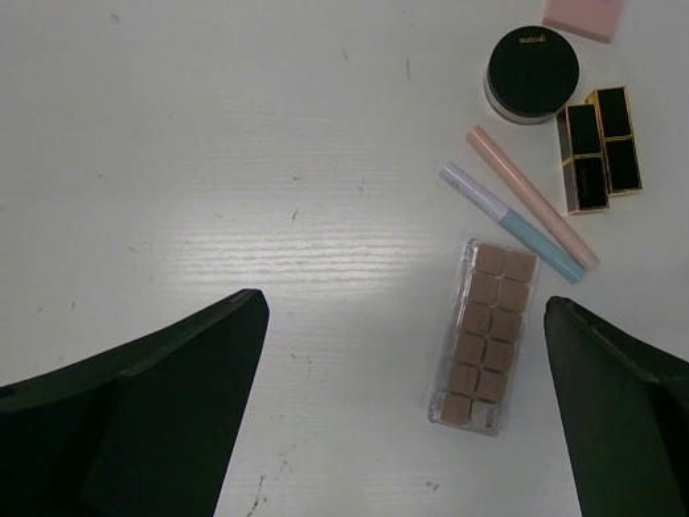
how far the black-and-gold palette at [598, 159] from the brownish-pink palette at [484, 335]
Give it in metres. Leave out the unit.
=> 0.143
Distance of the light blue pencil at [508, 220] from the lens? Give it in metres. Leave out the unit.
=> 0.364
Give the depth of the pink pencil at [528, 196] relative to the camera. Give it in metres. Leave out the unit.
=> 0.368
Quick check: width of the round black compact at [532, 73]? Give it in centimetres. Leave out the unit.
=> 6.1
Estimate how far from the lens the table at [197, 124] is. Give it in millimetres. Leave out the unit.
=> 369
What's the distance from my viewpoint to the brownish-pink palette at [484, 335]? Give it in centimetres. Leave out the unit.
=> 35.6
